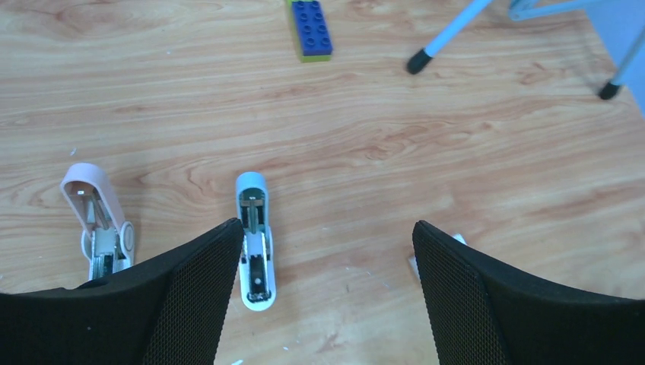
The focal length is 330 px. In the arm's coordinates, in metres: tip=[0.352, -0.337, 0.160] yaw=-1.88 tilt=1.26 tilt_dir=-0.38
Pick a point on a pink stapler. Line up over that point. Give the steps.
Pink stapler: pixel (88, 192)
Going straight down, the gripper lands at: (288, 268)
Offset right in the image ≈ -0.138 m
Offset up in the image ≈ 0.031 m
Image right, in the arm's axes = (cos(yaw), sin(yaw)) = (cos(-1.88), sin(-1.88)) = (-0.304, -0.953)
Image up, in the arm's axes = (-sin(yaw), cos(yaw)) = (0.953, -0.304)
Move = offset right · image right + offset up · image up = -0.138 · (-0.304, -0.953) + 0.031 · (0.953, -0.304) = (0.071, 0.122) m
Goal = tip + move = (0.352, -0.337) + (0.071, 0.122) = (0.423, -0.215) m
Length of the move = √(0.071² + 0.122²) = 0.141 m
Already lined up (within 0.02 m)? 0.141 ≥ 0.02, so no
